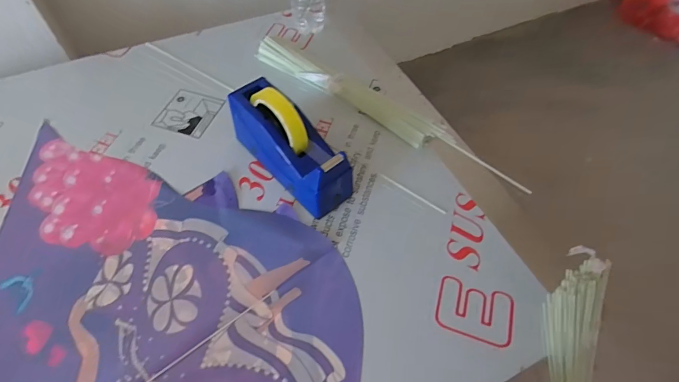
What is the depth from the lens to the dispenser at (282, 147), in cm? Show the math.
Edge pixels: (233, 91), (344, 201)
Physical size across the view ≈ 22.0 cm
Size in the image = √((344 - 233)² + (201 - 91)²) = 156 px
Focal length ≈ 390 px
Distance = focal length × physical size / size in the image = 390 × 22.0 / 156 = 55.0 cm
